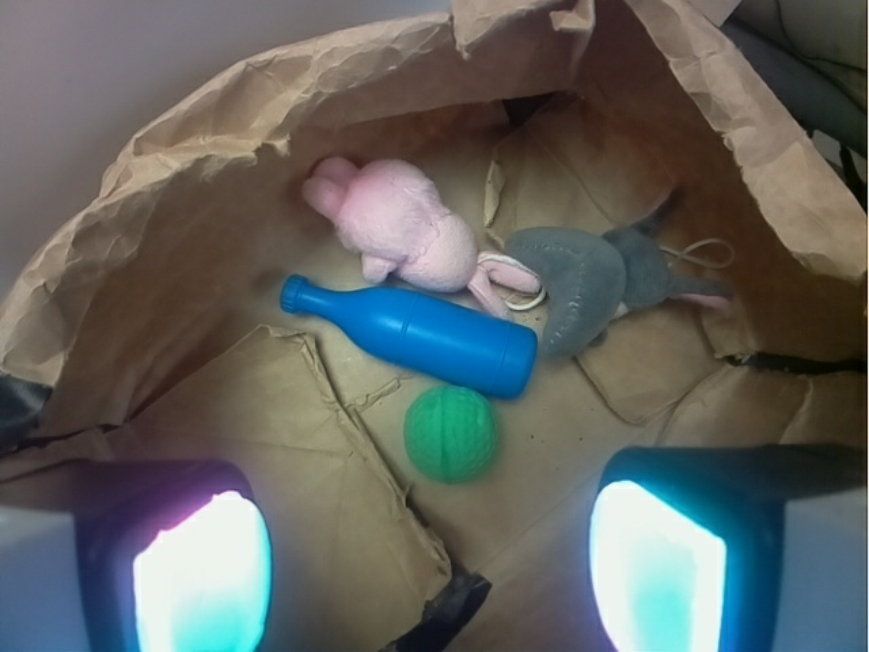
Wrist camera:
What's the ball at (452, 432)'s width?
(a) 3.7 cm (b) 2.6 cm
a
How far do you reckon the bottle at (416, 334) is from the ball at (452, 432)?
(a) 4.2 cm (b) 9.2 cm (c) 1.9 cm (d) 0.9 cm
a
